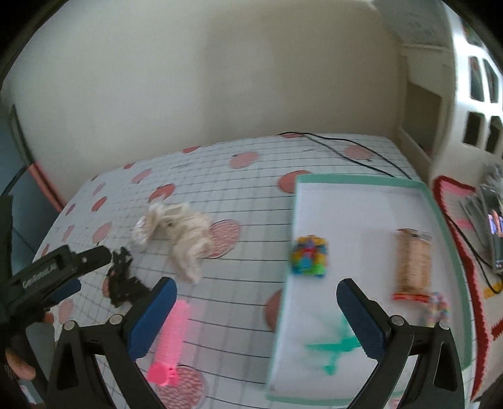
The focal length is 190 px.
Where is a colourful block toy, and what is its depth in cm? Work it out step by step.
Position in the image: (308, 257)
Edges: (306, 275), (311, 235)
Size in pixels = √((311 − 306)² + (275 − 235)²) = 40 px
Real size ≈ 4.2 cm
Depth = focal length × real size / size in pixels = 190 × 4.2 / 40 = 19.9 cm
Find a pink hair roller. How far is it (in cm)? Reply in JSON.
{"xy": [163, 372], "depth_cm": 13.4}
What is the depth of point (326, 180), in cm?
28.3
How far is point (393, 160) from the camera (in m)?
0.324
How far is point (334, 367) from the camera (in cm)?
13.4
